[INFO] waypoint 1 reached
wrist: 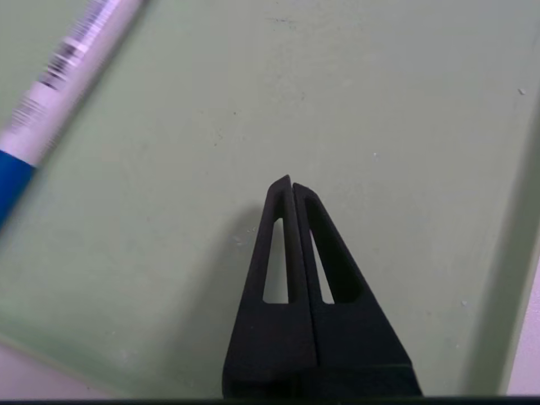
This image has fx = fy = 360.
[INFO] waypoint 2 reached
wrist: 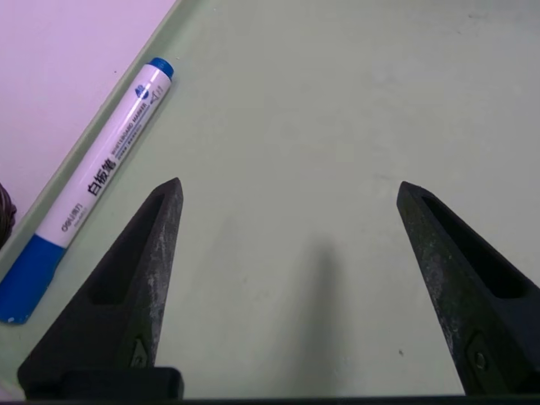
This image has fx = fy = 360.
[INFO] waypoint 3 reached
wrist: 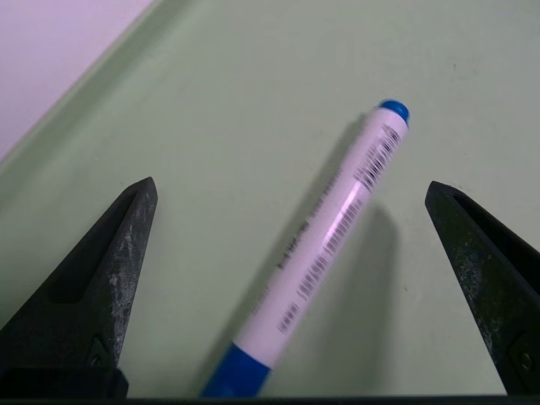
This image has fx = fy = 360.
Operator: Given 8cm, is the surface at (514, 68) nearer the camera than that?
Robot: No.
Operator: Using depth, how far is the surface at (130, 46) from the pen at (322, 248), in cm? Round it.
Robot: 11
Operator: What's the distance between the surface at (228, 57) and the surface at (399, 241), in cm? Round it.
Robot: 10
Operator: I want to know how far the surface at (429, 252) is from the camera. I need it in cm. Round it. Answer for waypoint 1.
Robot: 14
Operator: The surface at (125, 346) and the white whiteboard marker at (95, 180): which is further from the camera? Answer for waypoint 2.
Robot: white whiteboard marker at (95, 180)
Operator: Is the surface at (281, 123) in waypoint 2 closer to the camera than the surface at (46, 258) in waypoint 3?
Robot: No.
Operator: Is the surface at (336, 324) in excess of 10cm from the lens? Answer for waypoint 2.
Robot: Yes.
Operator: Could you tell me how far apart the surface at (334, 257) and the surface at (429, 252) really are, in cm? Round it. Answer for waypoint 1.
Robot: 6
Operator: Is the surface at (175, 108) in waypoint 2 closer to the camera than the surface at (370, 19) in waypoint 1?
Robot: No.
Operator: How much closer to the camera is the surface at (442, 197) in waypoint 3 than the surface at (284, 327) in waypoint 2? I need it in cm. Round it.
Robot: 5
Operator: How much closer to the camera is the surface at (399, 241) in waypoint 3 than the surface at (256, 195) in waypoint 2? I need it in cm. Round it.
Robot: 4
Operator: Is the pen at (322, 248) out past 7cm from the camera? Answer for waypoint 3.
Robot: Yes.
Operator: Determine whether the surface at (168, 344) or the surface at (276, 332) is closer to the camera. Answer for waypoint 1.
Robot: surface at (276, 332)
